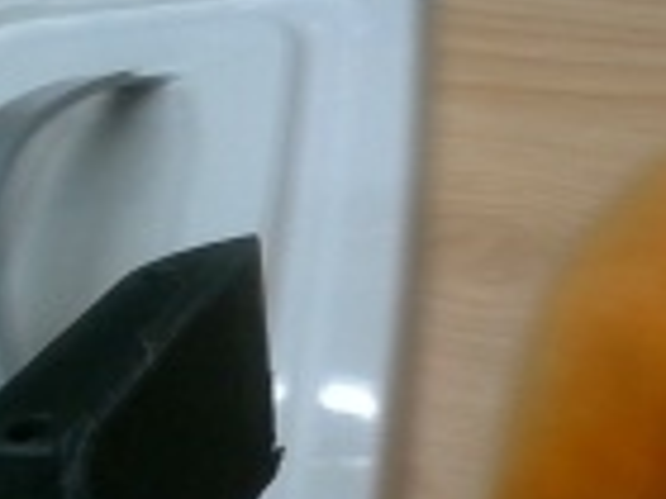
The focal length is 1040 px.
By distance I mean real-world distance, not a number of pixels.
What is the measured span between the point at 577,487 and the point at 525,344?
0.351 feet

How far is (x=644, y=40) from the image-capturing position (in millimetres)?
281

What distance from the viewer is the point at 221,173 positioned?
0.300 metres

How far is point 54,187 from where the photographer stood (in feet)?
1.037

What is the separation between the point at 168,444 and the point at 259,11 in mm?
266

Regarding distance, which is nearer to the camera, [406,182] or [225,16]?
[406,182]

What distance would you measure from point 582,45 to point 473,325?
3.65 inches

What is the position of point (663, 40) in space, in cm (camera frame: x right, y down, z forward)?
(9.2, -5.9, 27.9)

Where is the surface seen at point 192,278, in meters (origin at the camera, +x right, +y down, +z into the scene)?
(-0.012, 0.002, 0.094)

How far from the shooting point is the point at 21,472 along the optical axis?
7.0 centimetres

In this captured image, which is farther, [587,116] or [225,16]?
[225,16]

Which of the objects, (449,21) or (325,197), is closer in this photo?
(325,197)

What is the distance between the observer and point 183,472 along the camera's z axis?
0.084 metres

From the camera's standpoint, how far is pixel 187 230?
0.293 m

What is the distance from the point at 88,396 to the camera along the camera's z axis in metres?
0.075

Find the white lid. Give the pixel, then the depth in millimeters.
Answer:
[126,116], 318 millimeters

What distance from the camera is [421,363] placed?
25.0cm
